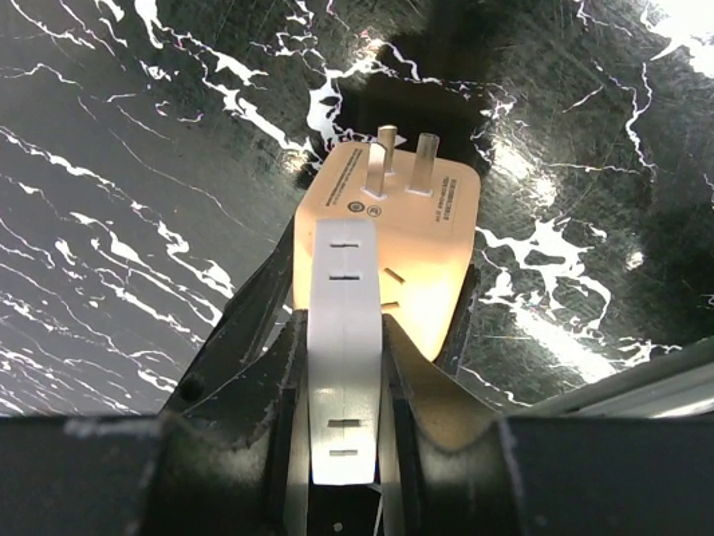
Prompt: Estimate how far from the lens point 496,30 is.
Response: Maybe 17.5 centimetres.

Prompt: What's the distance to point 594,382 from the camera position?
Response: 29.6 centimetres or so.

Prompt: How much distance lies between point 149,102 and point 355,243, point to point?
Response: Around 15.1 centimetres, point to point.

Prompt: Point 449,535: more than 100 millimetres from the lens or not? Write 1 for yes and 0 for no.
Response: 0

